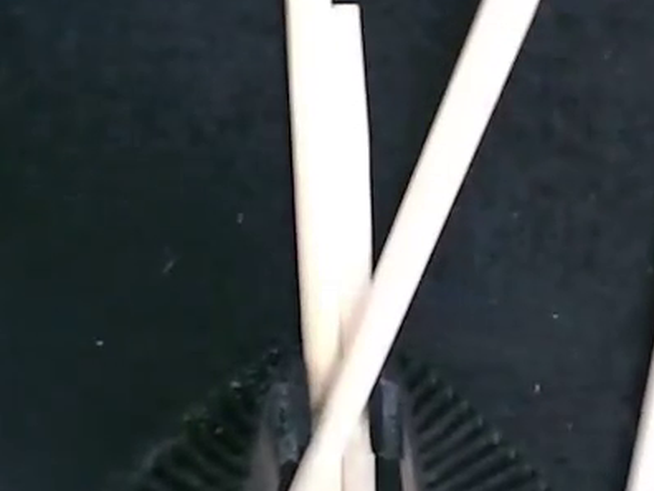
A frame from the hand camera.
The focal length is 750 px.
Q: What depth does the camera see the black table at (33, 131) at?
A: Somewhere near 110 mm.
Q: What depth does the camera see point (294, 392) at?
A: Somewhere near 116 mm.
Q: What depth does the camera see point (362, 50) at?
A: Somewhere near 101 mm.
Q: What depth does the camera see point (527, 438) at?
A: Somewhere near 123 mm.
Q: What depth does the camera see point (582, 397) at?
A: Somewhere near 119 mm.
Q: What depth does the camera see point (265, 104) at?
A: Somewhere near 106 mm.
